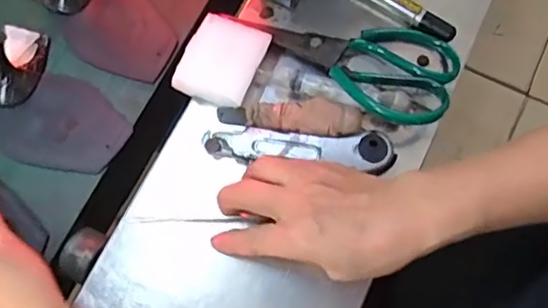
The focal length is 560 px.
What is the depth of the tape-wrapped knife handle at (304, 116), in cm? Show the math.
Edge pixels: (217, 116), (369, 116)
Physical span ≈ 12.4 cm
Span in the image = 369 - 217 = 152 px
Depth = focal length * physical span / span in the image = 560 * 12.4 / 152 = 45.7 cm
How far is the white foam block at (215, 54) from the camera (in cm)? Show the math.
Edge pixels: (238, 20), (199, 101)
Physical span ≈ 7.4 cm
Span in the image = sqrt((238 - 199)^2 + (101 - 20)^2) = 90 px
Depth = focal length * physical span / span in the image = 560 * 7.4 / 90 = 46.0 cm
